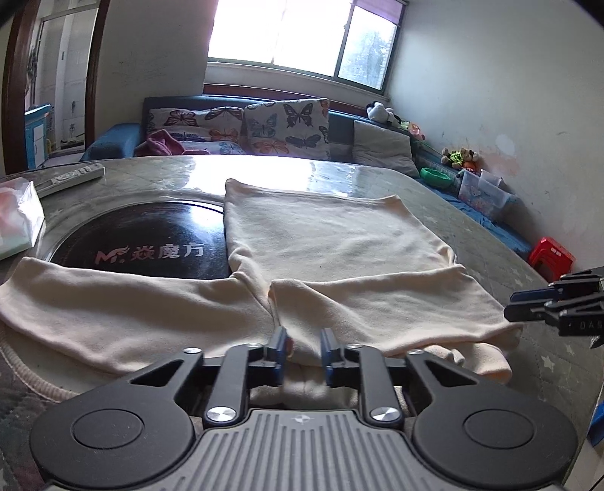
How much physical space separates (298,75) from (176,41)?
1323 millimetres

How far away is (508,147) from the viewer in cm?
162.9

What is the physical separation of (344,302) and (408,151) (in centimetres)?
235.8

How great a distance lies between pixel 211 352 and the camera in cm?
17.1

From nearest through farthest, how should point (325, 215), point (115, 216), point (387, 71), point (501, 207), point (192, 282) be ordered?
1. point (192, 282)
2. point (115, 216)
3. point (325, 215)
4. point (501, 207)
5. point (387, 71)

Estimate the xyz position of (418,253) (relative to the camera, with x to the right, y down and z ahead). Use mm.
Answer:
(145, -14, 335)

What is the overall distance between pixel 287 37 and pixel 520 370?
117.63 inches

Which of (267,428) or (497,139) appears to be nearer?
(267,428)

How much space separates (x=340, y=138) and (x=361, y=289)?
2.06 m

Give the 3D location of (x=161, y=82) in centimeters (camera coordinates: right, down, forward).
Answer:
(-93.6, -119.6, 138.0)

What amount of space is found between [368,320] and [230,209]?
212 millimetres

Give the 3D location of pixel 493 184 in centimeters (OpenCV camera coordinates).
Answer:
(140.3, -59.4, 166.5)

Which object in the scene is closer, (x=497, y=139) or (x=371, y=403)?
(x=371, y=403)

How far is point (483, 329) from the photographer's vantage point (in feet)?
0.66

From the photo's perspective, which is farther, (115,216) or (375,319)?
(115,216)

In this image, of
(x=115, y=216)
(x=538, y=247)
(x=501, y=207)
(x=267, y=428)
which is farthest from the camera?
(x=501, y=207)

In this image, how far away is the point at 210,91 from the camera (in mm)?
1769

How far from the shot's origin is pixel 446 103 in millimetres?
2074

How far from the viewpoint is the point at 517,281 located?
0.35 m

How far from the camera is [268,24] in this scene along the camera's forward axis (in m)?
1.91

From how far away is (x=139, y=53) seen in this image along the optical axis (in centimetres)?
117.9

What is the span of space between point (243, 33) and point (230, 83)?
1.860 ft

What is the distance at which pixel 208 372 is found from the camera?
0.08 m
